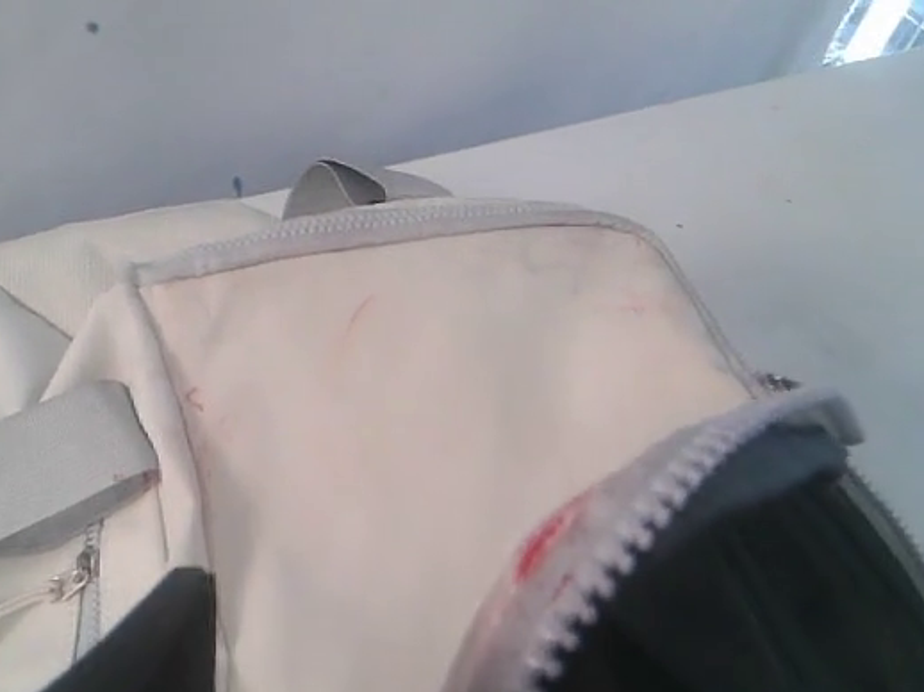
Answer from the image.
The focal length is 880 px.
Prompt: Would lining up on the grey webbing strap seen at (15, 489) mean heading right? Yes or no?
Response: No.

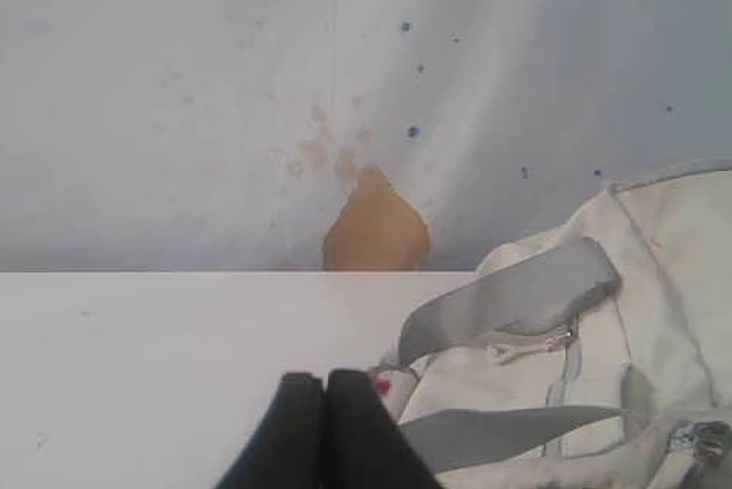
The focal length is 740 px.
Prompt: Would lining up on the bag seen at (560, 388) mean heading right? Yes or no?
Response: Yes.

